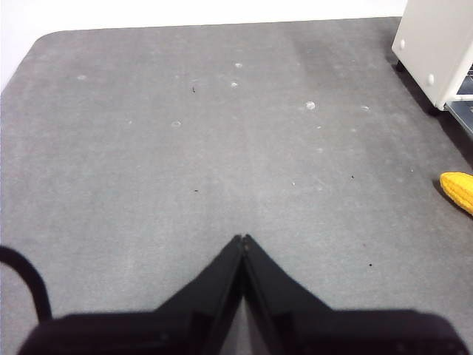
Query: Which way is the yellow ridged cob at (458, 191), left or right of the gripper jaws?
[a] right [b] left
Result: a
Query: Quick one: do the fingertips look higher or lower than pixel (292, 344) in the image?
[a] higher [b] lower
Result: a
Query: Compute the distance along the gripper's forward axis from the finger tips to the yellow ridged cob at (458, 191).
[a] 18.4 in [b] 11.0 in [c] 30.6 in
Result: b
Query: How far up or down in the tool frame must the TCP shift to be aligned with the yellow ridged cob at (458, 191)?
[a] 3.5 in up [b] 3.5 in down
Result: b
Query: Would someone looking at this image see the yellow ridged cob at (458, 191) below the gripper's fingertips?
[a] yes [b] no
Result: b
